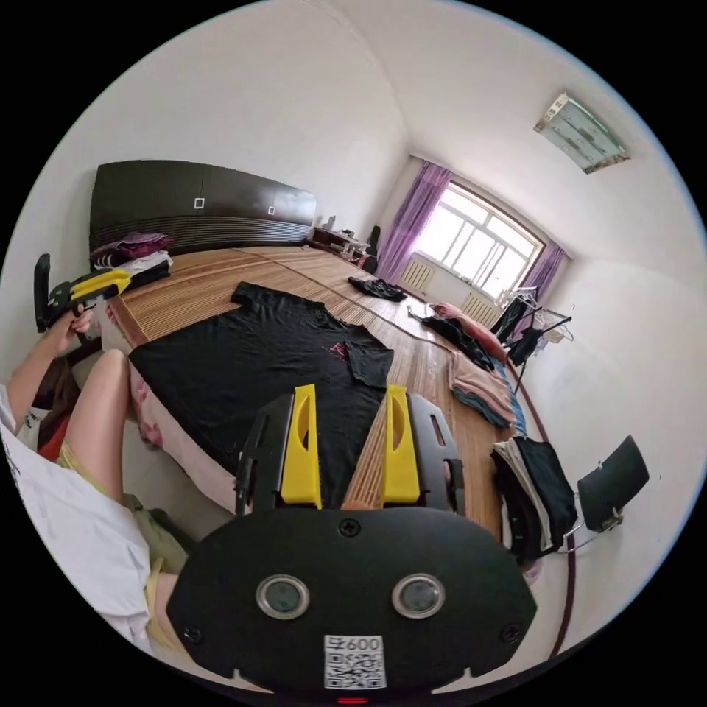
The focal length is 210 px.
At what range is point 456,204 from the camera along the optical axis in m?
3.580

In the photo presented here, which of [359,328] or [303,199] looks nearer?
[359,328]

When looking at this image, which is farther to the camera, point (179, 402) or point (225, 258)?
point (225, 258)

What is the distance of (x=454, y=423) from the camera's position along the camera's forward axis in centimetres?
78.5

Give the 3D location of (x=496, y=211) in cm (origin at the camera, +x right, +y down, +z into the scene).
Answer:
(339.2, -345.1, 330.7)

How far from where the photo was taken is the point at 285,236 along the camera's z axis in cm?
204.1

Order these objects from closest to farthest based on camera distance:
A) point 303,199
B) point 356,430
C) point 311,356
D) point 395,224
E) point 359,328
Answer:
point 356,430
point 311,356
point 359,328
point 303,199
point 395,224

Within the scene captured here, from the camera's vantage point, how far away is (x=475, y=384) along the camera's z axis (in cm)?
97.2

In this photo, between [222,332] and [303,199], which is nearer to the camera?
[222,332]

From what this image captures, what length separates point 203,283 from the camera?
2.903 feet

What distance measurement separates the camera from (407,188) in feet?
11.913

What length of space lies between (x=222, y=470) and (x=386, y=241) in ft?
16.543

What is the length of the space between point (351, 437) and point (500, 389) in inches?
37.88

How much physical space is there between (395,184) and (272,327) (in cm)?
501.7

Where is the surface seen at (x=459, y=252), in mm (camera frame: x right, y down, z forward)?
(2551, -2544, 4068)

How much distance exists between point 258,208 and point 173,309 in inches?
57.54

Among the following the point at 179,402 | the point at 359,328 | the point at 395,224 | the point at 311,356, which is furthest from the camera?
the point at 395,224

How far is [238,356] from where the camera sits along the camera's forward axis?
2.195 feet

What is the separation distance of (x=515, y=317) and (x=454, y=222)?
2693 millimetres

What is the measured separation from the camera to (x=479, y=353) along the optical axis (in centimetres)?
145.4

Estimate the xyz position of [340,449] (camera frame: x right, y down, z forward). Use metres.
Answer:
(-0.026, 0.250, 0.559)

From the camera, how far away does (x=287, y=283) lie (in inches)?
48.23

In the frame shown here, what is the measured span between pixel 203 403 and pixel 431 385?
3.103 feet
